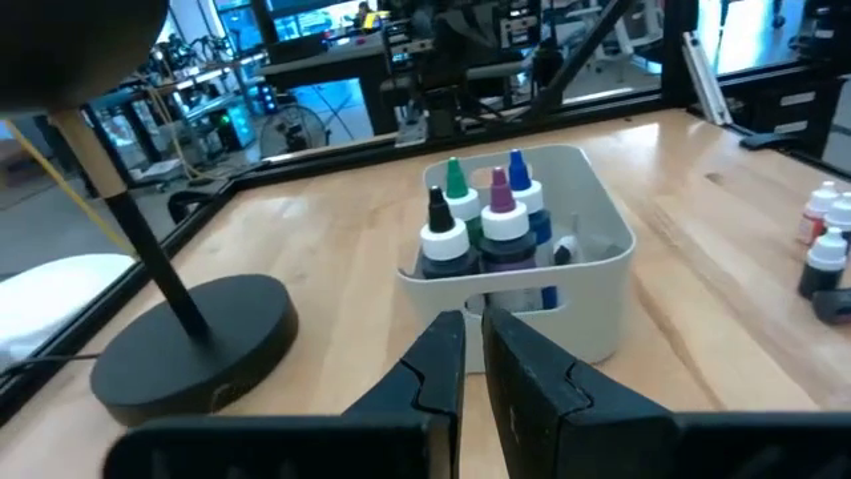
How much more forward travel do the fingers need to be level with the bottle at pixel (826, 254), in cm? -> 14.8
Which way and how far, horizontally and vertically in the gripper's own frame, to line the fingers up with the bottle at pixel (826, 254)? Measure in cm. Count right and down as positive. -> (+23.3, +4.0)
